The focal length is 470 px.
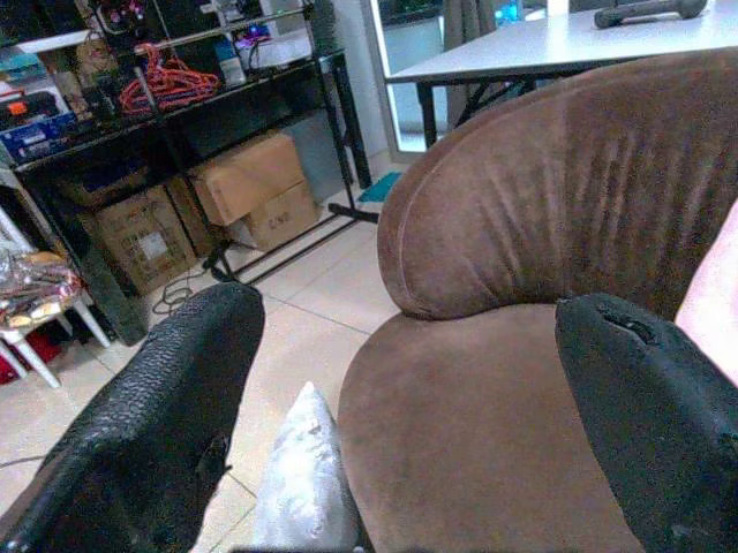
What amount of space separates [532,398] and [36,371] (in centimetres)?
182.2

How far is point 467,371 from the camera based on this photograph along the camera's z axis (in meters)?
0.687

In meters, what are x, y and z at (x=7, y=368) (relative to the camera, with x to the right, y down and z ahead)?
(-1.320, 0.329, 1.663)

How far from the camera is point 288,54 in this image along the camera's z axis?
6.371ft

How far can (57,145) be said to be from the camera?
151.4 cm

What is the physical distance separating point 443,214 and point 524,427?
0.357 meters

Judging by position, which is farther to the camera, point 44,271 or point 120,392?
point 44,271

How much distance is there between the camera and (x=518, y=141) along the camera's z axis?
0.763 m

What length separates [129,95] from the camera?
154.8 cm

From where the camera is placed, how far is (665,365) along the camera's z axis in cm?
7.0

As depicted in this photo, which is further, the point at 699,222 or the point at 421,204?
the point at 421,204

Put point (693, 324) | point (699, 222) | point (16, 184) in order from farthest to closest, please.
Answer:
point (16, 184)
point (699, 222)
point (693, 324)

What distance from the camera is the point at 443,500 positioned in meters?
0.534

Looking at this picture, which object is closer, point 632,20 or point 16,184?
point 632,20

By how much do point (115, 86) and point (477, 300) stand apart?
5.253 ft

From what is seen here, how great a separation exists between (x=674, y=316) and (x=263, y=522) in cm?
67.2

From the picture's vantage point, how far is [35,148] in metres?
1.573

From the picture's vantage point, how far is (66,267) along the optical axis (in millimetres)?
1555

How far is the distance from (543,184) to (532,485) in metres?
0.459

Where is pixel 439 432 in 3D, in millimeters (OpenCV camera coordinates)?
(82, 202, 604)

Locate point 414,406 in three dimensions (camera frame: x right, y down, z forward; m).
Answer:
(0.054, 0.181, 0.654)

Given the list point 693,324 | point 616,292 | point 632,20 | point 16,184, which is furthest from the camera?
point 16,184

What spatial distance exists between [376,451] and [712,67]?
69.0 cm
